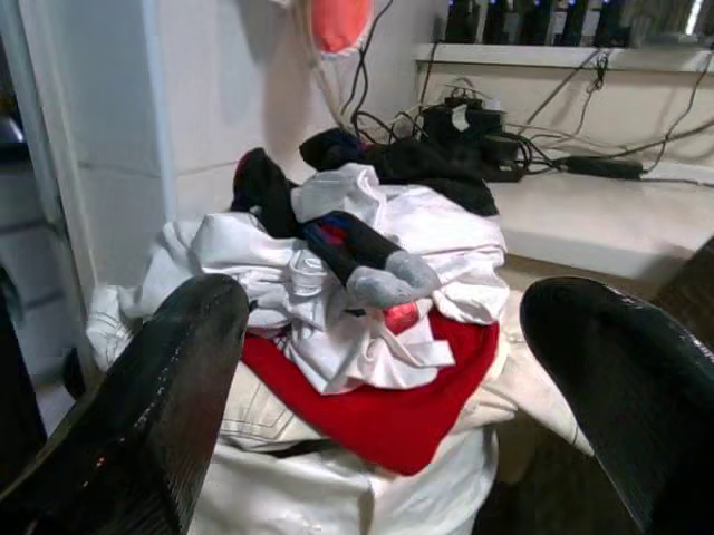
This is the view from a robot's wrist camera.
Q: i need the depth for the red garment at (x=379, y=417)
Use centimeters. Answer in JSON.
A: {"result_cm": 26.5}
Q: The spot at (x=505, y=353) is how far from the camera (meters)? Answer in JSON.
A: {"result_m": 0.339}
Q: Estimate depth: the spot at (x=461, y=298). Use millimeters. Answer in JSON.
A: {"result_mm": 314}
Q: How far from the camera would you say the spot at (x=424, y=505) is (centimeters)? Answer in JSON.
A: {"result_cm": 31.0}
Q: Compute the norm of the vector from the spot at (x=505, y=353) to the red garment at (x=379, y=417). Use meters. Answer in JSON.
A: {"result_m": 0.125}
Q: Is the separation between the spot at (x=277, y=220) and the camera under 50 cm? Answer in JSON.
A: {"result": true}
